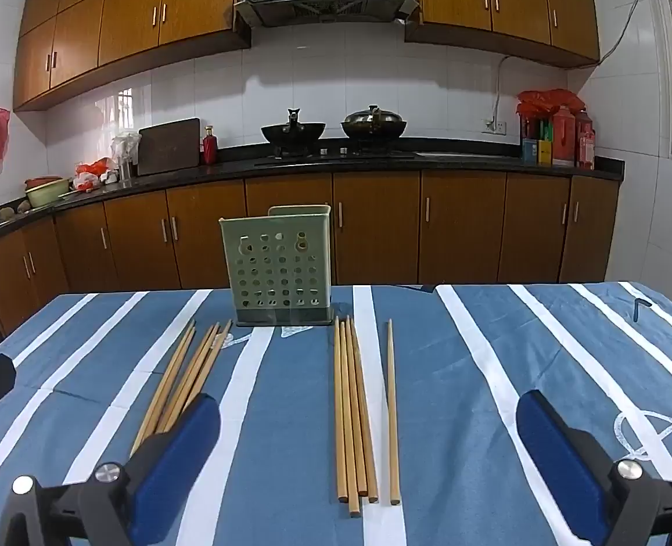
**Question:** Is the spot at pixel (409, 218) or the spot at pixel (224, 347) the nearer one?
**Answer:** the spot at pixel (224, 347)

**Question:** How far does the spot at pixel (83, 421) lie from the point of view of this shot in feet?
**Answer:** 0.9 feet

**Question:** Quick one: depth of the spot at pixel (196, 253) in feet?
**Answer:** 5.2 feet

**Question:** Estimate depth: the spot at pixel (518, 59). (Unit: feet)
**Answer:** 5.8 feet

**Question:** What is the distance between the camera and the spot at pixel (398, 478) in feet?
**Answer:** 0.8 feet

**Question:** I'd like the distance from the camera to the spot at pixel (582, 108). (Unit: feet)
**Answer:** 5.3 feet

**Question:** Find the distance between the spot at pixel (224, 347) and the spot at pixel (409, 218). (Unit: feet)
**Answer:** 4.2 feet

